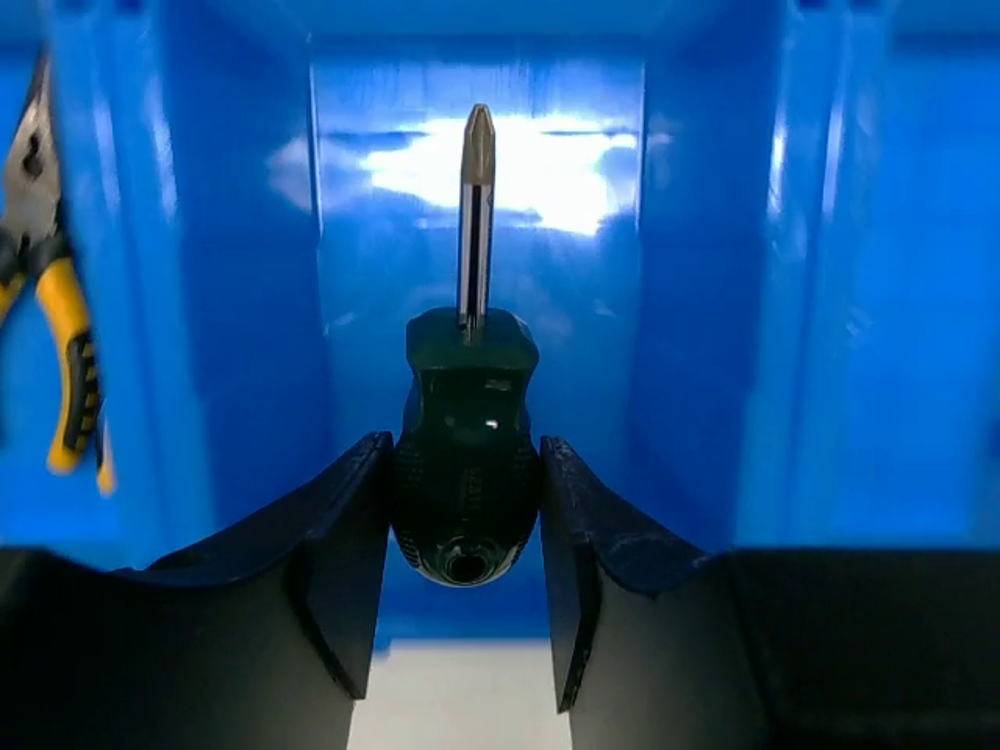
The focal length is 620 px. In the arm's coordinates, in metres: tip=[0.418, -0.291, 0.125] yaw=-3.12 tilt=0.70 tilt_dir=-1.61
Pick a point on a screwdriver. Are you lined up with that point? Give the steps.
Screwdriver: pixel (466, 467)
Spot straight below the gripper: (466, 449)
Error right in the picture ~ 0.000 m
Error up in the picture ~ 0.004 m
Picture right, in the arm's axes = (cos(yaw), sin(yaw)) = (cos(-3.12), sin(-3.12)) = (-1.000, -0.022)
Picture up, in the arm's axes = (-sin(yaw), cos(yaw)) = (0.022, -1.000)
Move = error right * picture right + error up * picture up = 0.000 * (-1.000, -0.022) + 0.004 * (0.022, -1.000) = (0.000, -0.004) m
Target = tip + move = (0.418, -0.291) + (0.000, -0.004) = (0.418, -0.295) m
Length of the move = sqrt(0.000**2 + (-0.004)**2) = 0.004 m
Lined up (within 0.02 m)? 0.004 < 0.02, so yes
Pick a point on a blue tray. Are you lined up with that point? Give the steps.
Blue tray: pixel (747, 238)
Spot straight below the gripper: (466, 449)
Error right in the picture ~ 0.068 m
Error up in the picture ~ 0.051 m
Picture right, in the arm's axes = (cos(yaw), sin(yaw)) = (cos(-3.12), sin(-3.12)) = (-1.000, -0.022)
Picture up, in the arm's axes = (-sin(yaw), cos(yaw)) = (0.022, -1.000)
Move = error right * picture right + error up * picture up = 0.068 * (-1.000, -0.022) + 0.051 * (0.022, -1.000) = (-0.067, -0.052) m
Target = tip + move = (0.418, -0.291) + (-0.067, -0.052) = (0.351, -0.343) m
Length of the move = sqrt((-0.067)**2 + (-0.052)**2) = 0.085 m
Lined up (within 0.02 m)? 0.085 >= 0.02, so no
